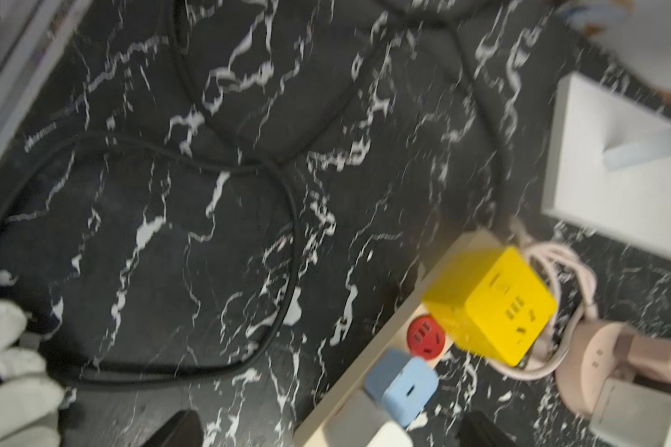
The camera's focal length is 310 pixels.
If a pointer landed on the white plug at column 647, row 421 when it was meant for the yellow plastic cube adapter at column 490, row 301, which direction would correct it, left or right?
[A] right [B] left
[B]
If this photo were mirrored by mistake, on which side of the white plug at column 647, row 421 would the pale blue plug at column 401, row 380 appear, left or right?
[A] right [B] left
[A]
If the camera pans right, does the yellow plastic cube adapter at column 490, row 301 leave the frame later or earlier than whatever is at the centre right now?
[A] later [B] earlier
[A]
